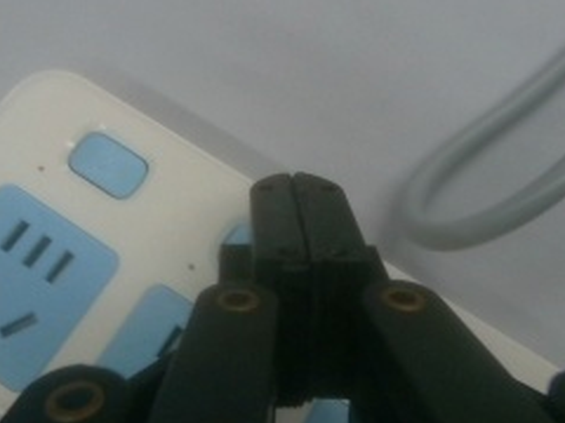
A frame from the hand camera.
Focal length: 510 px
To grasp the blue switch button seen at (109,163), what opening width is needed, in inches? 0.4 inches.
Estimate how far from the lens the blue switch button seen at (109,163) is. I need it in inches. 4.7 inches.
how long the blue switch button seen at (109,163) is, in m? 0.018 meters.
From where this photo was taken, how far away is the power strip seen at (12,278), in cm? 11.0 centimeters.
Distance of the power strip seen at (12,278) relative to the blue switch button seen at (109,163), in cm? 3.3 centimeters.
